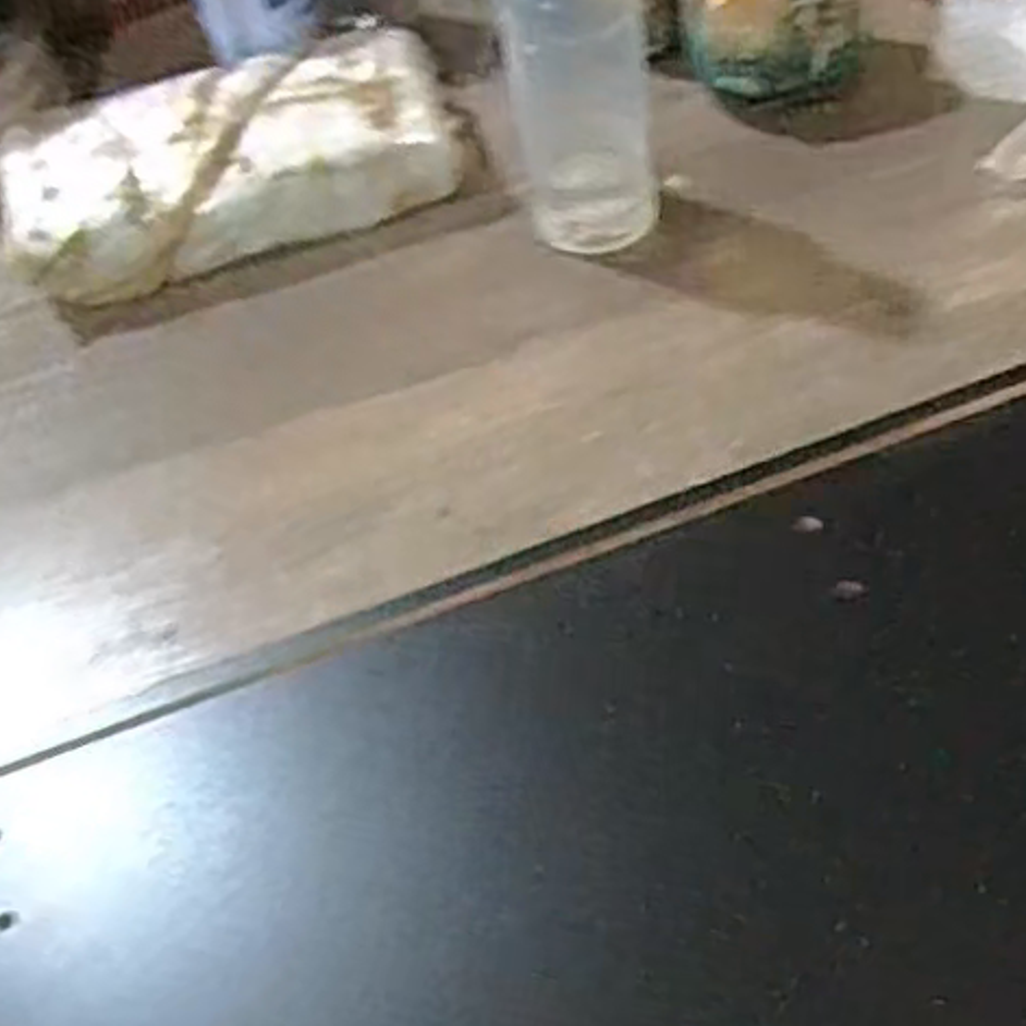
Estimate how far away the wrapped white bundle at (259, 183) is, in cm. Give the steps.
Edges: (4, 235), (447, 99)
Physical size ≈ 25.3 cm
Size in pixels = sqrt((447 - 4)^2 + (235 - 99)^2) = 463 px
Focal length ≈ 1280 px
Depth = focal length * physical size / size in pixels = 1280 * 25.3 / 463 = 69.9 cm
